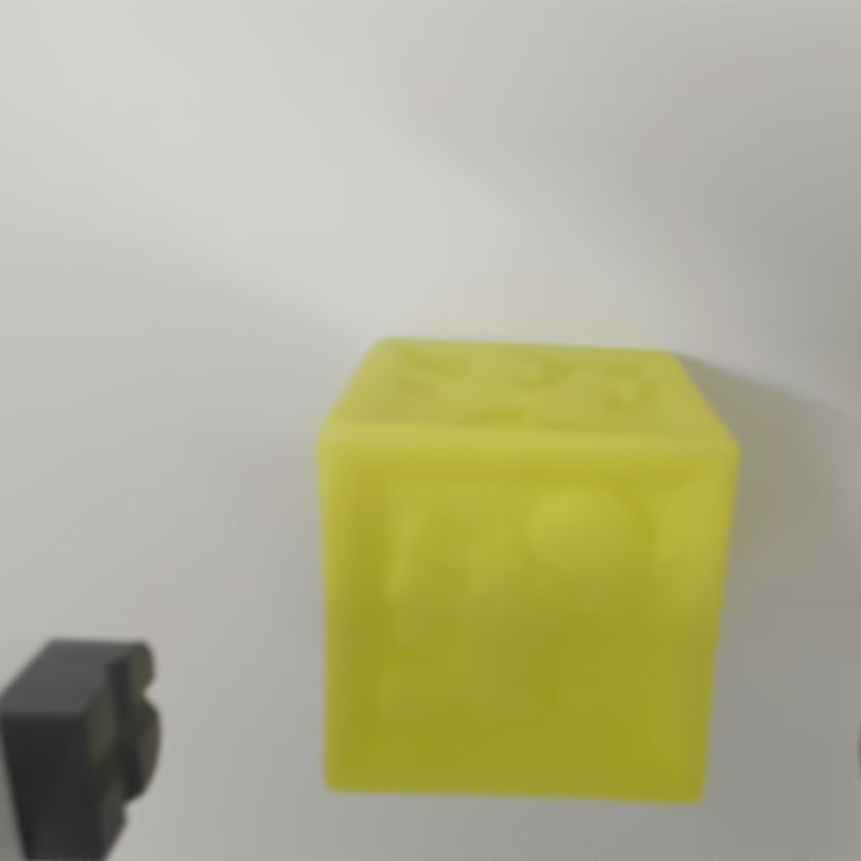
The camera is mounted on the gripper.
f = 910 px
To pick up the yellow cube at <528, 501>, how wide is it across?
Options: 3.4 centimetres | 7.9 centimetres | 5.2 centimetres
5.2 centimetres

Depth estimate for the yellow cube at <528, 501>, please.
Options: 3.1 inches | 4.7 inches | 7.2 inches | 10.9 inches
4.7 inches

